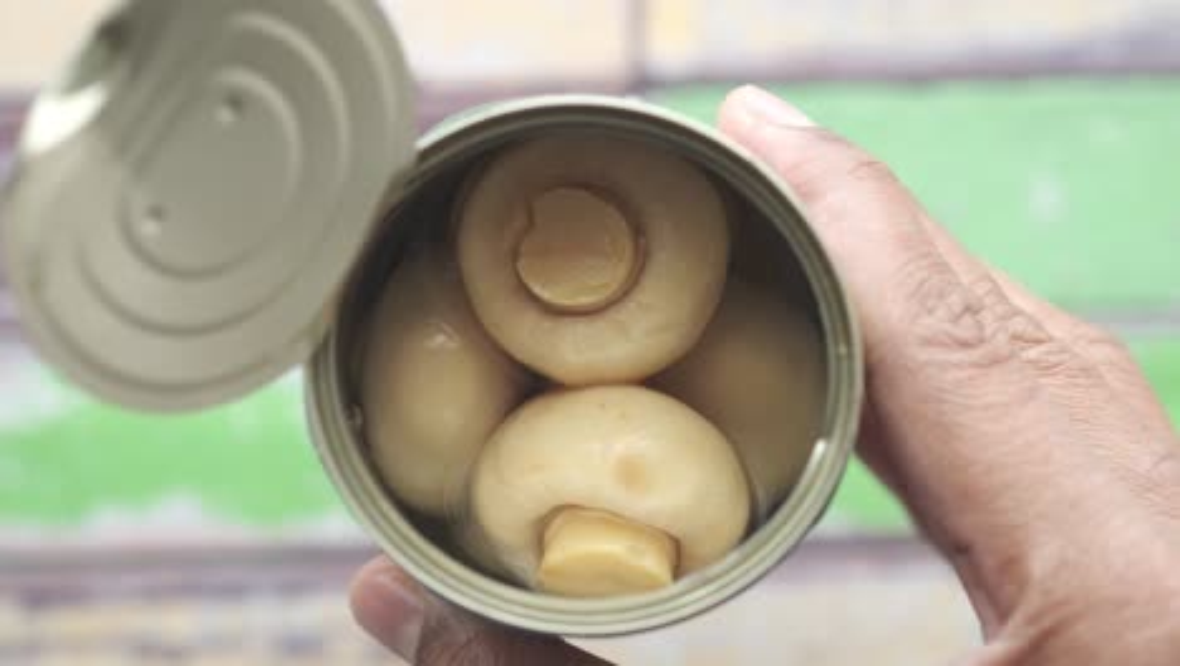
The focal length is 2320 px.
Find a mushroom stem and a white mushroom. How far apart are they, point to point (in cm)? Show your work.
Mushroom stem: at (603, 556), depth ~ 31.5 cm
White mushroom: at (608, 493), depth ~ 32.2 cm
Gap in the image plane ~ 0.8 cm
Depth gap = 32.2 - 31.5 = 0.7 cm
Total distance = sqrt(gap in the image plane**2 + depth gap**2) = sqrt(0.8**2 + 0.7**2) = 1.1 cm
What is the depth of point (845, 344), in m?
0.304
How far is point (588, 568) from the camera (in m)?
0.316
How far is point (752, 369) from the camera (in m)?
0.340
